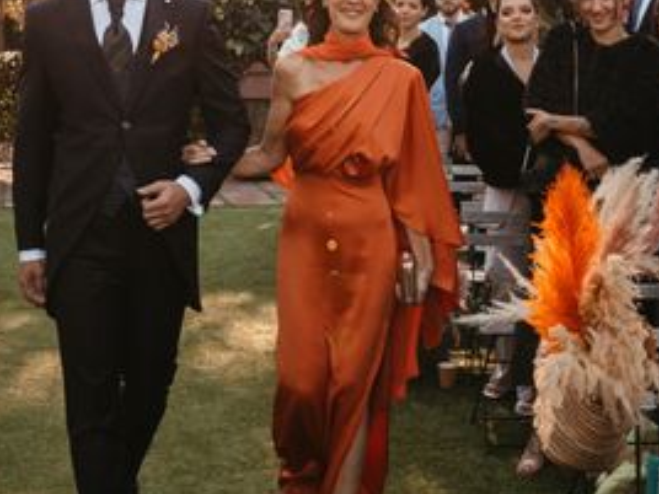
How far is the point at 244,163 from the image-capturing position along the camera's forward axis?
4.26 meters

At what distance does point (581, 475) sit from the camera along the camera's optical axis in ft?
17.8

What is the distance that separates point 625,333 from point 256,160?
54.3 inches

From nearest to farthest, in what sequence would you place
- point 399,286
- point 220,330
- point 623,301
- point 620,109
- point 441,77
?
point 623,301, point 399,286, point 620,109, point 220,330, point 441,77

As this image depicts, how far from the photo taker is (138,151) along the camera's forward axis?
3932 millimetres

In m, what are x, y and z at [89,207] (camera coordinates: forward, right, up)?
(3.90, -0.73, 0.12)

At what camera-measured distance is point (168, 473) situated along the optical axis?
554 centimetres

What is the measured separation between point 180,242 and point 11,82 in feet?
43.5

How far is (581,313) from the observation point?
3756 mm

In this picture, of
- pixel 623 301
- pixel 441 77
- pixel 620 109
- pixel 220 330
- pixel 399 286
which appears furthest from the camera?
pixel 441 77

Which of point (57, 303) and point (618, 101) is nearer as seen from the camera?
point (57, 303)

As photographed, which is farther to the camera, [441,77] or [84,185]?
[441,77]

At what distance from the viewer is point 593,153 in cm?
544

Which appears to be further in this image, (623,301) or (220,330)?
(220,330)

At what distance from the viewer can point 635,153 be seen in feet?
17.8

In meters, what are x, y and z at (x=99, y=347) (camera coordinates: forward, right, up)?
(3.97, -0.71, -0.31)

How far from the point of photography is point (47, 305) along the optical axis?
13.2ft

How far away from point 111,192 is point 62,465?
2065 millimetres

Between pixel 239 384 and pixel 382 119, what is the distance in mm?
2685

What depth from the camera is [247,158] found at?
431 centimetres

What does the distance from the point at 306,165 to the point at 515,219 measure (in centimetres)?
204

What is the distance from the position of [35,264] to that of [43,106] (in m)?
0.49

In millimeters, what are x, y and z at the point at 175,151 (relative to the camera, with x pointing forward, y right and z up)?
(4029, -483, 301)
